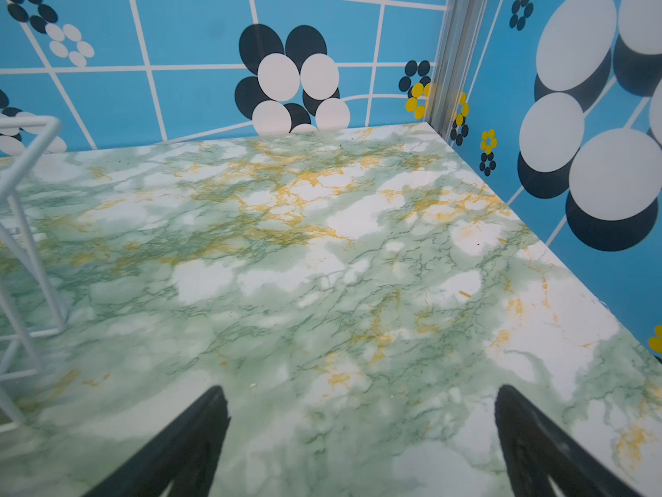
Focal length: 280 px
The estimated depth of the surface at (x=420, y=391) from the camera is 167 millimeters.
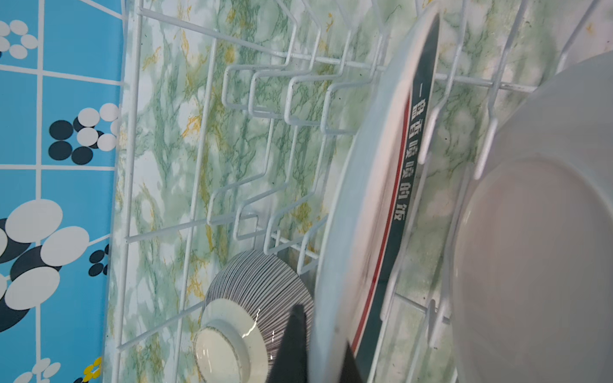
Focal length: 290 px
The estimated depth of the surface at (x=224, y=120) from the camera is 298 millimeters.
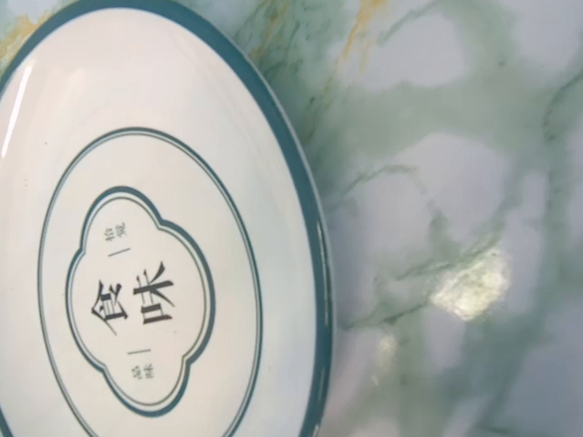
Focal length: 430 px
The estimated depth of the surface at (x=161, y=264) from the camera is 145 millimeters.
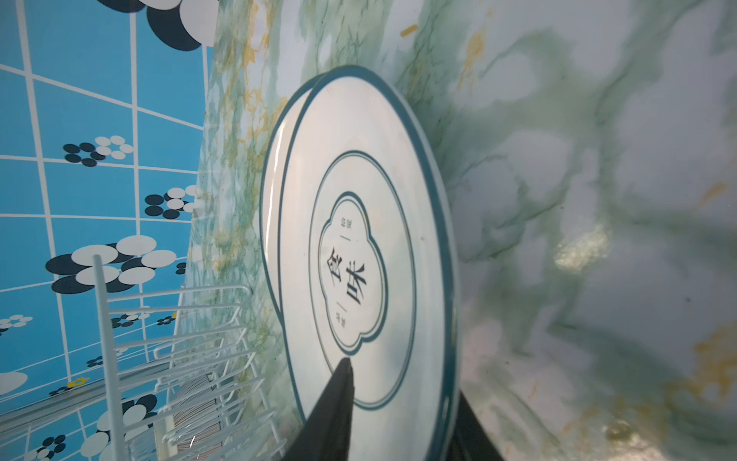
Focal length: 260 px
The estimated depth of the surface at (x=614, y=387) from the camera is 84 millimeters.
